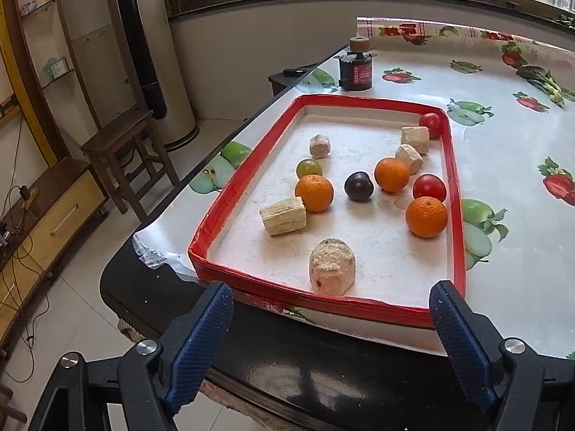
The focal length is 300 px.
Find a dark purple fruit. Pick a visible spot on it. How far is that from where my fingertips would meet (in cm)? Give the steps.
Where the fingertips would meet: pixel (329, 282), depth: about 13.1 cm
Dark purple fruit: pixel (360, 188), depth: about 27.6 cm
Ahead = object depth - fingertip depth = 27.6 - 13.1 = 14.5 cm
Right of the fingertips: about 2.8 cm
Down from the fingertips: about -4.9 cm
Straight-line distance = sqrt(ahead^2 + right^2 + down^2) = sqrt(14.5^2 + 2.8^2 + (-4.9)^2) = 15.6 cm
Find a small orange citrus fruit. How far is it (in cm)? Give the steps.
Location: (425, 215)
Opposite edges: (426, 196), (426, 237)
Apparent size = 237 - 196 = 41 px
Physical size: about 3.4 cm
Depth = focal length * physical size / apparent size = 300 * 3.4 / 41 = 24.9 cm
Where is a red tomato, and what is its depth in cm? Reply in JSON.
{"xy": [428, 184], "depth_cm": 26.5}
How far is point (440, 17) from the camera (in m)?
1.195
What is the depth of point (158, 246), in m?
0.241
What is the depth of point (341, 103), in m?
0.408
